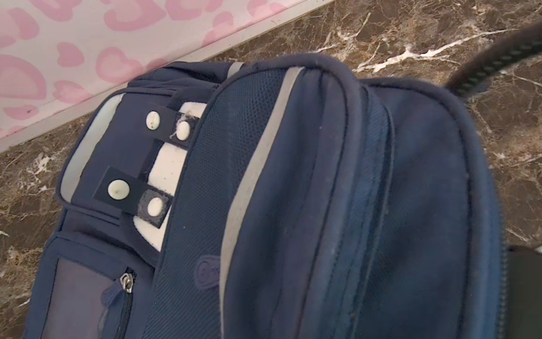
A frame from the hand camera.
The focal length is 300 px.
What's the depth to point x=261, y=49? 44.7 cm
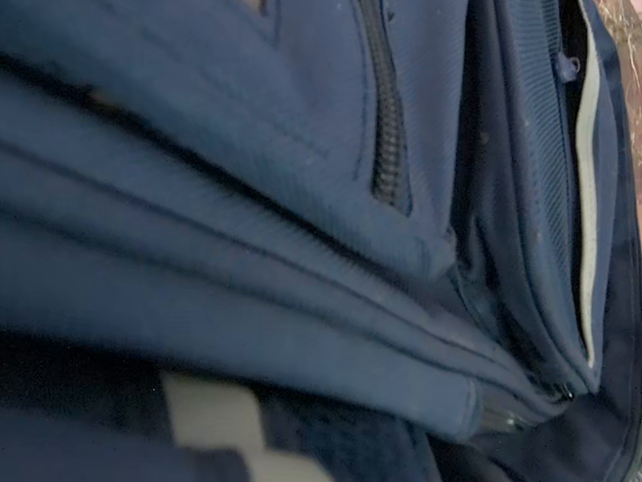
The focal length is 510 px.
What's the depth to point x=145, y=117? 5.7 cm
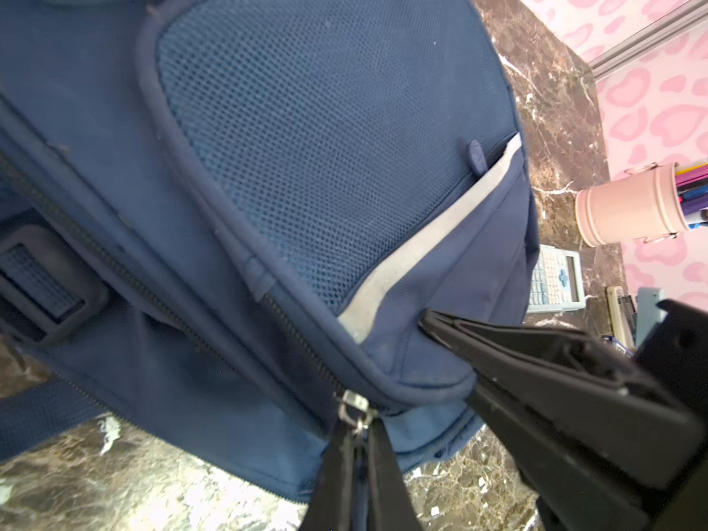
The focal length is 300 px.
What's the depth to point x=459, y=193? 15.3 cm
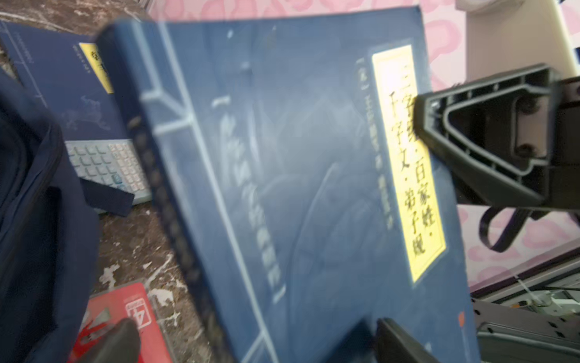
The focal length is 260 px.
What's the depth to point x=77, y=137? 26.0 cm
